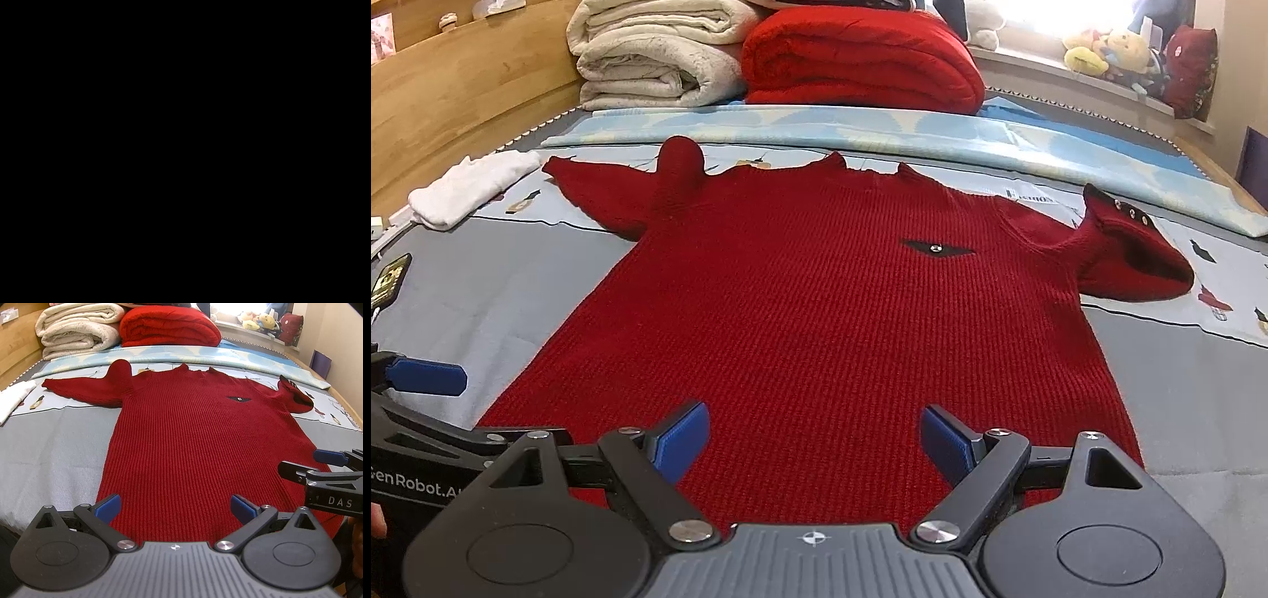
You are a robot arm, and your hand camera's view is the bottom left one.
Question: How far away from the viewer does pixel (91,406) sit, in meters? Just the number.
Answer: 0.398

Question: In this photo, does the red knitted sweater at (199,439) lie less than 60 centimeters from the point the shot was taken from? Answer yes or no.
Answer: yes

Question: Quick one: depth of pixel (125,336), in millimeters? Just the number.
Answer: 727

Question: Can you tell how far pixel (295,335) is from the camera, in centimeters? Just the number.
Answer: 96.9

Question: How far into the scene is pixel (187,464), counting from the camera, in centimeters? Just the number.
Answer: 28.3

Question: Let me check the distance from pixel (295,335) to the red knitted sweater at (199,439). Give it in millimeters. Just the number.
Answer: 1635

